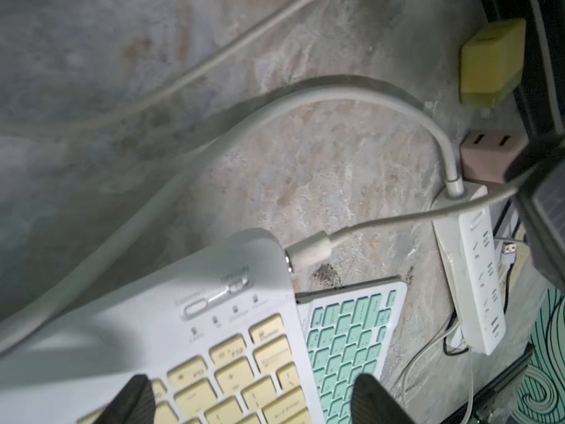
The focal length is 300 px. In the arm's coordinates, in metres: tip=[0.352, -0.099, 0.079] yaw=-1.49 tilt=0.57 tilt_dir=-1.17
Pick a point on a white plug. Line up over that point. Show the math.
White plug: pixel (465, 238)
Going straight down, the gripper lands at: (211, 333)
Offset right in the picture ≈ 0.241 m
Offset up in the picture ≈ -0.014 m (measured parallel to the ground, though from here the point appears above the landing spot)
Picture right, in the arm's axes = (cos(yaw), sin(yaw)) = (cos(-1.49), sin(-1.49)) = (0.081, -0.997)
Picture up, in the arm's axes = (-sin(yaw), cos(yaw)) = (0.997, 0.081)
Move = offset right · picture right + offset up · picture up = 0.241 · (0.081, -0.997) + (-0.014) · (0.997, 0.081) = (0.006, -0.241) m
New position = tip + move = (0.352, -0.099) + (0.006, -0.241) = (0.358, -0.340) m
Distance to move = √(0.006² + (-0.241)²) = 0.241 m
Lined up to begin with (within 0.02 m)? 0.241 ≥ 0.02, so no
